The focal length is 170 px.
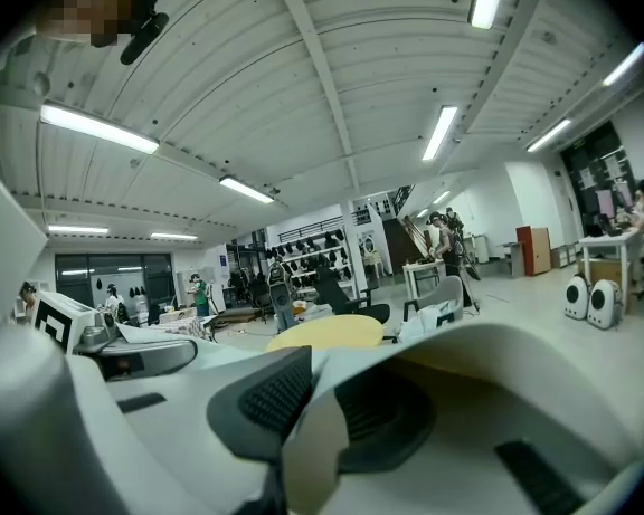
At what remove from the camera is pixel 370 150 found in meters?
2.537

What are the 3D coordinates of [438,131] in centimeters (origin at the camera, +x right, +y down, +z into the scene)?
(148.8, -162.7, 160.9)

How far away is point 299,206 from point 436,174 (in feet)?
11.590

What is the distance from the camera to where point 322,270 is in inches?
78.08

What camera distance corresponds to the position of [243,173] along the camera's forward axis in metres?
2.540

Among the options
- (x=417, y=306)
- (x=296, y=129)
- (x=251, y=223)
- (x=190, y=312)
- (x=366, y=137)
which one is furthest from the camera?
(x=251, y=223)

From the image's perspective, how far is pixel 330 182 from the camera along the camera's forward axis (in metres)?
3.589

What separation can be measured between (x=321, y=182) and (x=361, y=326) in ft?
10.980

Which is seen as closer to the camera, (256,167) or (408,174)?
(256,167)

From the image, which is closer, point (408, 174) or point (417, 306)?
point (417, 306)

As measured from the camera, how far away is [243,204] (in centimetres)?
364.7

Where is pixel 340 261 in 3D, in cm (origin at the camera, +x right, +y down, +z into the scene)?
(40.2, 9.7, 364.9)

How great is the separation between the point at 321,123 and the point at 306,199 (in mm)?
2445

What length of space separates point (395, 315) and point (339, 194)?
3031mm

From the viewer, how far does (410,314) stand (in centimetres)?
256.5

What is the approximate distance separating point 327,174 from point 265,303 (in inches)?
137.37

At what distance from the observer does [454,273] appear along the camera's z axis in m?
2.144

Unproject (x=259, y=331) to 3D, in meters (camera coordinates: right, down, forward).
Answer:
(-1.310, 1.552, 3.248)

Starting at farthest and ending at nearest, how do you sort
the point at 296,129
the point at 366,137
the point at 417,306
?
the point at 366,137
the point at 296,129
the point at 417,306

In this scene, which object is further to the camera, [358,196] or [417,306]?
[358,196]

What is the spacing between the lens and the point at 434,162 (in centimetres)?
314.5

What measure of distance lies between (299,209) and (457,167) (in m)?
4.162

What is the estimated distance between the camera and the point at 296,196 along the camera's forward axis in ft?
12.879
